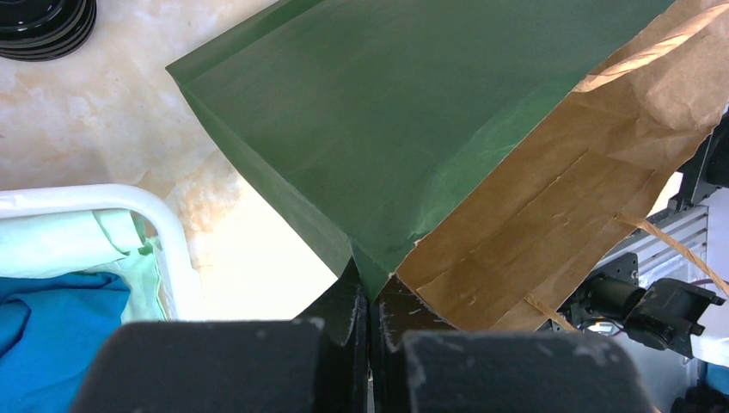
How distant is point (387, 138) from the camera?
4.92 inches

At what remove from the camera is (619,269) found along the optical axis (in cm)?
59.6

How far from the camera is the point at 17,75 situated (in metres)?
0.269

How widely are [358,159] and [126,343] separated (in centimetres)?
9.5

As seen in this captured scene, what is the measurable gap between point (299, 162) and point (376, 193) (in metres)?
0.034

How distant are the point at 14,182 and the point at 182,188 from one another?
11.5 cm

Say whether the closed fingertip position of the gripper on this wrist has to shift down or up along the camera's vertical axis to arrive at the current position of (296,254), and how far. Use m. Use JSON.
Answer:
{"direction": "down", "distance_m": 0.029}

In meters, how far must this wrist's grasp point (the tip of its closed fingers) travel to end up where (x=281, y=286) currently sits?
0.255

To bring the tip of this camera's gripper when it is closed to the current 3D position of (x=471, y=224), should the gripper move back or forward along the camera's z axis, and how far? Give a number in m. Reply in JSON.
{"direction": "forward", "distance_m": 0.079}

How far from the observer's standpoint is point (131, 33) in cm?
29.2

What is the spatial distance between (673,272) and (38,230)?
2.916ft

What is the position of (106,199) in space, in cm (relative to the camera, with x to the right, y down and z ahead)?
(-15.6, -0.4, 21.7)

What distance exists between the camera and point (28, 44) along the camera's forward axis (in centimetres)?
22.7

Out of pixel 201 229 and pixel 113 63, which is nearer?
pixel 113 63

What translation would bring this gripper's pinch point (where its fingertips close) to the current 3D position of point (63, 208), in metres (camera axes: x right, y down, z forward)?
(-0.175, -0.018, 0.060)

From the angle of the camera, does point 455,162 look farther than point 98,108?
No

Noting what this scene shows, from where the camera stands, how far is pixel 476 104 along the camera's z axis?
125 millimetres

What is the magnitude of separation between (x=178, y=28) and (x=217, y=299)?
9.51 inches

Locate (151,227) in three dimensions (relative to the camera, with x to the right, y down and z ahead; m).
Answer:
(-0.139, 0.013, 0.235)

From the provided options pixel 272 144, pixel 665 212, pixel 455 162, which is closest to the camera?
pixel 455 162

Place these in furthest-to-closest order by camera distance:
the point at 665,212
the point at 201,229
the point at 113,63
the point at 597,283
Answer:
the point at 665,212 → the point at 597,283 → the point at 201,229 → the point at 113,63

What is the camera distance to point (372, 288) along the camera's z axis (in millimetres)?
98

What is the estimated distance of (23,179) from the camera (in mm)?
280

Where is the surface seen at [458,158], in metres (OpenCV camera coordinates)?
(0.027, -0.014, 0.112)

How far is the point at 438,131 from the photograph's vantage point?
0.122m

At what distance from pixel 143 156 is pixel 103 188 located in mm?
104
